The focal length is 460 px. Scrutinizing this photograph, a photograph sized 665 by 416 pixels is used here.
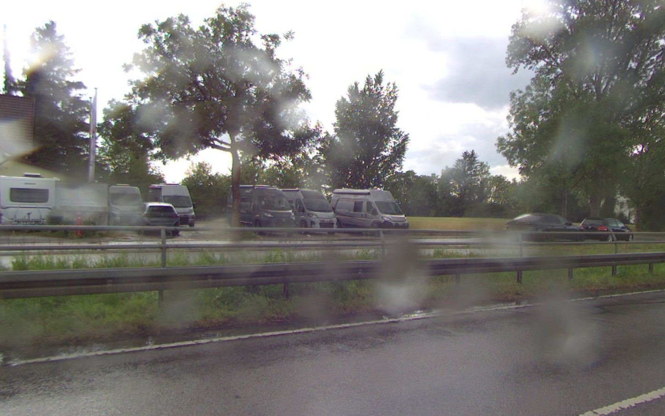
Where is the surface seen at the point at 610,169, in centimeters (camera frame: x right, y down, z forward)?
(2243, -297, 3677)

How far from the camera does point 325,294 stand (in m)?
7.57

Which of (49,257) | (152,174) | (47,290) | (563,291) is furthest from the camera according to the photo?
(152,174)

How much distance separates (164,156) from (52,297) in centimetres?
1784

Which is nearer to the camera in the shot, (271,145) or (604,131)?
(271,145)

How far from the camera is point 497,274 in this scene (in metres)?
11.4

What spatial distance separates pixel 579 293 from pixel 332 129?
3206cm

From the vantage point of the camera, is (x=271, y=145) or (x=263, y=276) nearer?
(x=263, y=276)

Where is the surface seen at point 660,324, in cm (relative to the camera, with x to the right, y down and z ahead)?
(494, 168, 681)

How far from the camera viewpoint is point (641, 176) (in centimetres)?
4946

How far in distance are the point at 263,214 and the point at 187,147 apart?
221 inches

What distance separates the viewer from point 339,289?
777cm

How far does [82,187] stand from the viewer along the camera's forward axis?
1988cm

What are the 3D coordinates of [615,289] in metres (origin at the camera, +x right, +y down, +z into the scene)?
(6.33, 1.76, 10.14)

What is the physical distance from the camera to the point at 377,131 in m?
38.6

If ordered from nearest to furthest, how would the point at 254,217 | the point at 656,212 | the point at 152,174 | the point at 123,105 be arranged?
1. the point at 123,105
2. the point at 254,217
3. the point at 656,212
4. the point at 152,174

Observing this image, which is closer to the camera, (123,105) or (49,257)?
(49,257)

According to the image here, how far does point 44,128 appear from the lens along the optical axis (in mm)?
40561

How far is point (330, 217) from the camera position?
1023 inches

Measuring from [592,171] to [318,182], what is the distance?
999 inches

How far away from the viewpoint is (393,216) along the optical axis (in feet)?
85.5

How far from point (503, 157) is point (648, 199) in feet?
85.1

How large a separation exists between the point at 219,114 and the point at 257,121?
12.3 feet
